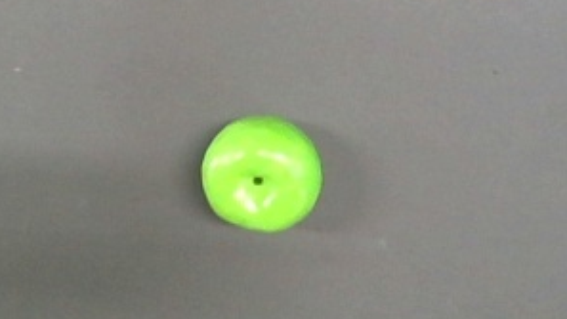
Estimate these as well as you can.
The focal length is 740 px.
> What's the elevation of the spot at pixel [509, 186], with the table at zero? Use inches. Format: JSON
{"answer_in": 0.0}
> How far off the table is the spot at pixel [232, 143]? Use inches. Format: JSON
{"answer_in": 2.1}
